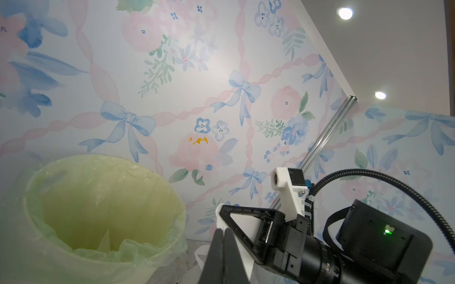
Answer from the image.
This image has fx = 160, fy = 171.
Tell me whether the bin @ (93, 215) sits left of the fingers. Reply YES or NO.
YES
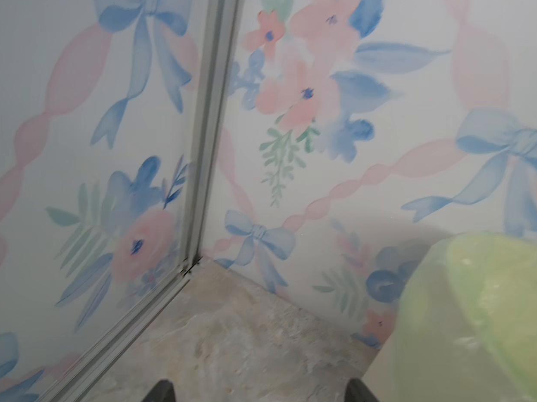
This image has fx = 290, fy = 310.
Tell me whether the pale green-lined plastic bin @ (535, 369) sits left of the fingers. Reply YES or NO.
NO
